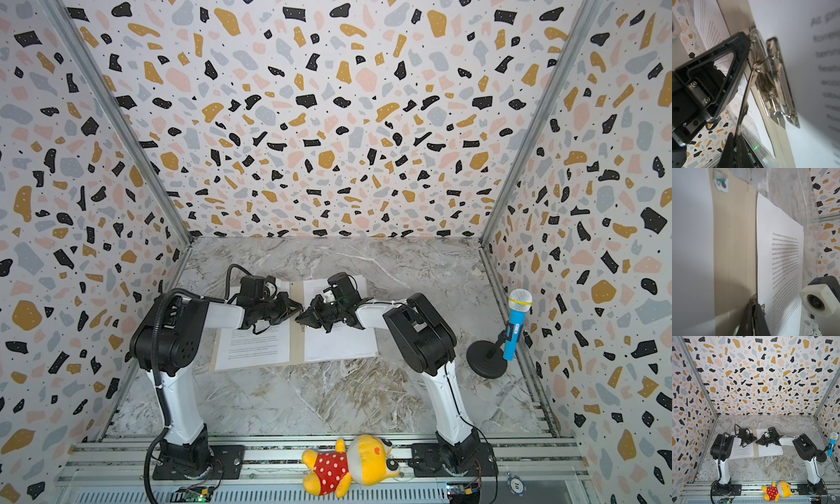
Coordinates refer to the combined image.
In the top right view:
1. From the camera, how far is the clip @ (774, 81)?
8.3 cm
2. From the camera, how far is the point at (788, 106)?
8.4 cm
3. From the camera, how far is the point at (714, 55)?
8.2 cm
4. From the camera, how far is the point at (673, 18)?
10.0 cm
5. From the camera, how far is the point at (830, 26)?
4.5 cm
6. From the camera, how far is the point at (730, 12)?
8.9 cm
